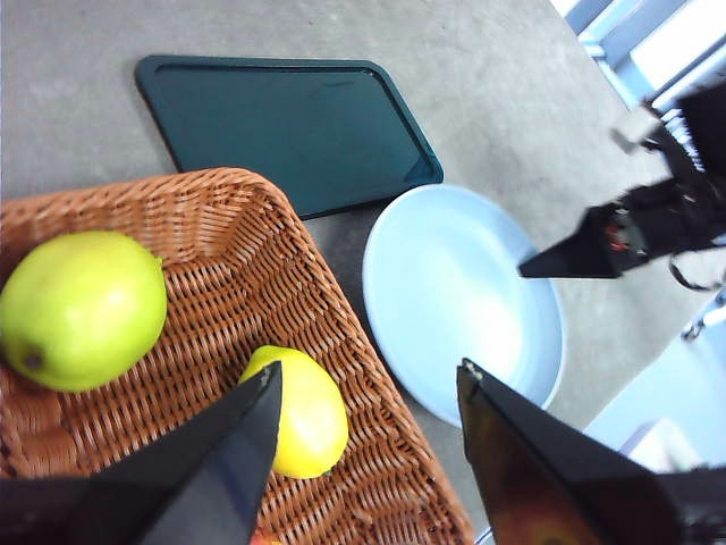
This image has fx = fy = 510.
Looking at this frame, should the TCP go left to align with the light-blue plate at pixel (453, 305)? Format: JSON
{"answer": false}
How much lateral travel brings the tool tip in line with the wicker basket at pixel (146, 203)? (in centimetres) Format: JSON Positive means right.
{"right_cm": -13.1}
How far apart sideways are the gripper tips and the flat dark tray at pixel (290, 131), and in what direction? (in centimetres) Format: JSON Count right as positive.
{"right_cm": -7.3}
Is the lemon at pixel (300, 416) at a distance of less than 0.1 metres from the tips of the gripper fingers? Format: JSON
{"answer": false}
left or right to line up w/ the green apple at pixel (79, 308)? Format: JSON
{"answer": "left"}
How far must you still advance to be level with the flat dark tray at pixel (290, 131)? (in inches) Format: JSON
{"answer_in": 14.4}
